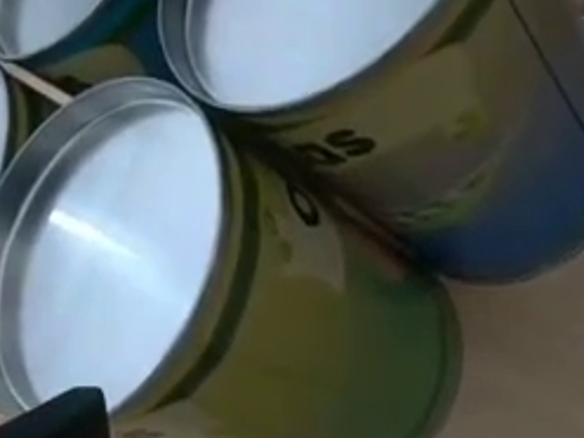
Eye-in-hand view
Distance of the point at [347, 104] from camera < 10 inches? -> Yes
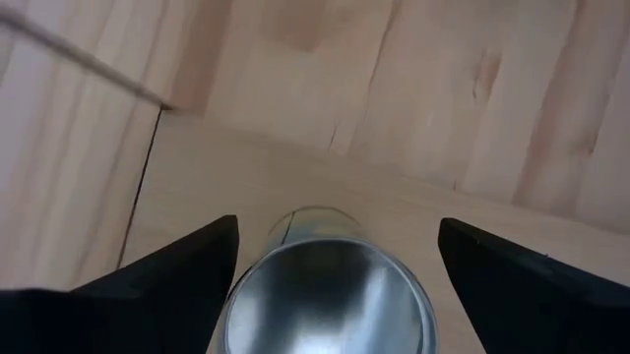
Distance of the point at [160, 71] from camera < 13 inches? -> Yes
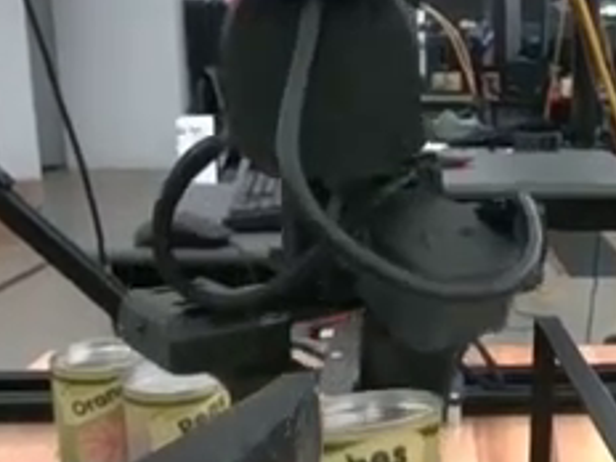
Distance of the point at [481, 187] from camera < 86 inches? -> Yes
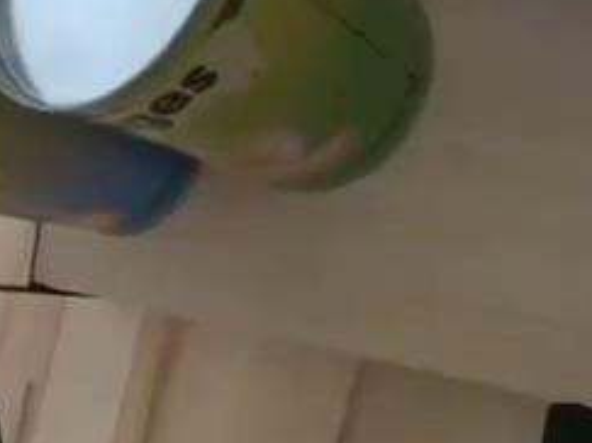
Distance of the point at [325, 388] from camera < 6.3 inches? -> No
